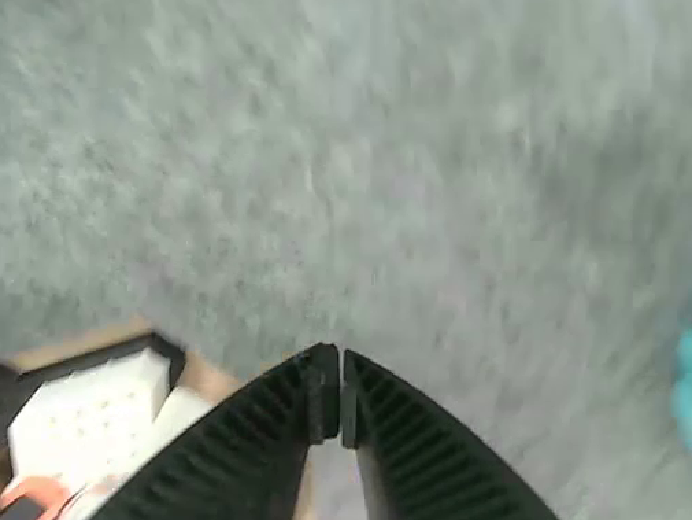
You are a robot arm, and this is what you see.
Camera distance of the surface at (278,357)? 8.7 inches.
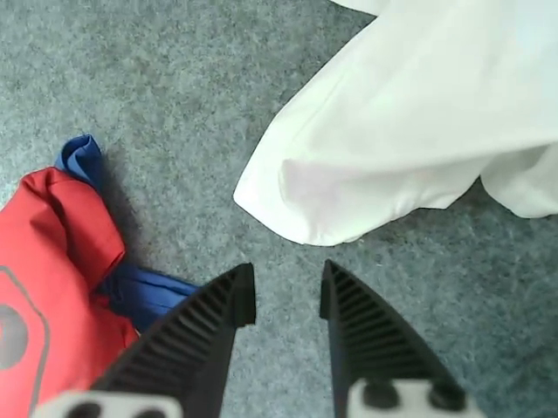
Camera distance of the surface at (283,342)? 9.0 inches.
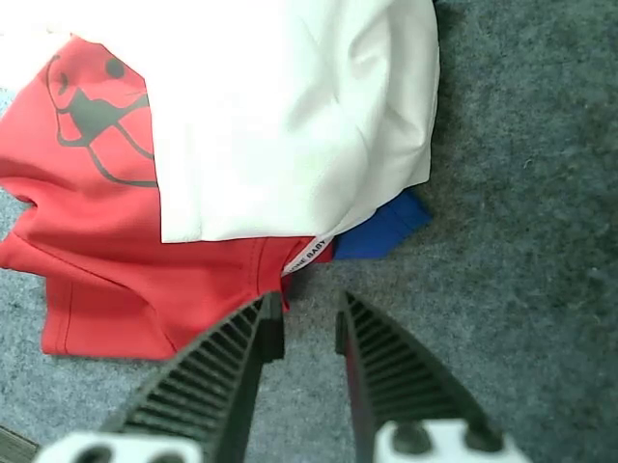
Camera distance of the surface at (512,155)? 9.0 inches.
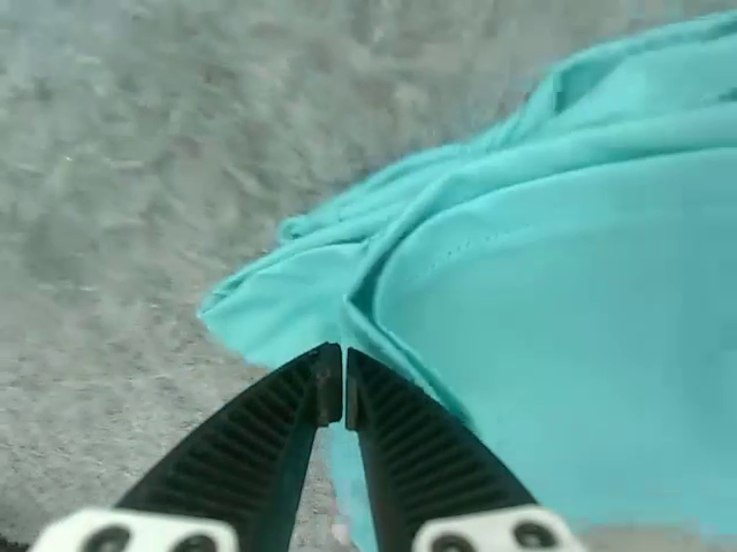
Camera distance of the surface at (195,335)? 7.1 inches.
